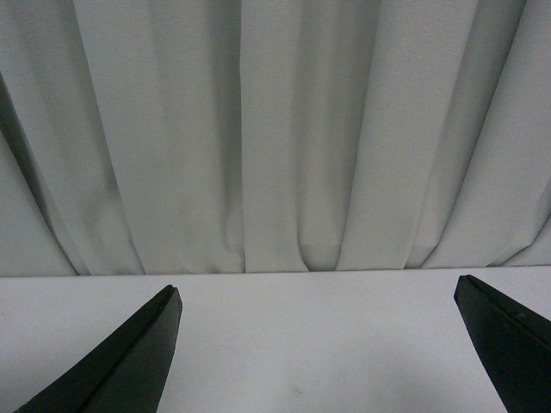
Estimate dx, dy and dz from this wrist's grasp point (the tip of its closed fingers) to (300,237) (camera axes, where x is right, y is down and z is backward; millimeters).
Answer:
(23, 12, -345)

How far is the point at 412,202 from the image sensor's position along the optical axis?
15.42 inches

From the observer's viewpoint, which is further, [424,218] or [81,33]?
[424,218]

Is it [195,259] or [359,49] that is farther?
[195,259]

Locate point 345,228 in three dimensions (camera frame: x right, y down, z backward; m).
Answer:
(0.086, 0.022, -0.423)

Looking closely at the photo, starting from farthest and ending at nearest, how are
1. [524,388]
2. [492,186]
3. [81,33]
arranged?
1. [492,186]
2. [81,33]
3. [524,388]

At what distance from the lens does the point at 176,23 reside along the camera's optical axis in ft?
0.97

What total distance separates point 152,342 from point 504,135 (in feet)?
1.29

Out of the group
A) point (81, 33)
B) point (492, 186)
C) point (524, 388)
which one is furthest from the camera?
point (492, 186)

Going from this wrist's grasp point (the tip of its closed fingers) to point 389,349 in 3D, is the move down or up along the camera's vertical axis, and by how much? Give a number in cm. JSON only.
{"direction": "down", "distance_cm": 13.2}

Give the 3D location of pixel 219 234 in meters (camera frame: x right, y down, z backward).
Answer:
(-0.071, 0.030, -0.438)

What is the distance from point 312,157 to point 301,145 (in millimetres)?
20

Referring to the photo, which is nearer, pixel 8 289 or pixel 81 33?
pixel 81 33

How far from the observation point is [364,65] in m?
0.33

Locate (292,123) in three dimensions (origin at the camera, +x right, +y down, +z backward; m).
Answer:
(0.016, -0.087, -0.344)

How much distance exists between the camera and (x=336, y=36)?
1.024 feet

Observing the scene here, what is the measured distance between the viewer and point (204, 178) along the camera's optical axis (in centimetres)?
38.6

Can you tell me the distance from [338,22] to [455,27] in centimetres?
9.8

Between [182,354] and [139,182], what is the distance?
0.642ft

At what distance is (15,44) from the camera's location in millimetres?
308

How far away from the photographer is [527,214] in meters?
0.42

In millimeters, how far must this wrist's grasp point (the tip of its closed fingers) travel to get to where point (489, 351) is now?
50

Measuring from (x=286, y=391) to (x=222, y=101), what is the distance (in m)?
0.30

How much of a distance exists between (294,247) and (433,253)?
0.19 metres

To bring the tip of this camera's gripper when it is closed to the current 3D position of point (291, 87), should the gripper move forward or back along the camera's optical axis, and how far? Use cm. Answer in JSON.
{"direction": "forward", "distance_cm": 21.9}

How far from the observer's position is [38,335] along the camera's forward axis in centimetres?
40.1

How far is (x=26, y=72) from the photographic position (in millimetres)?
321
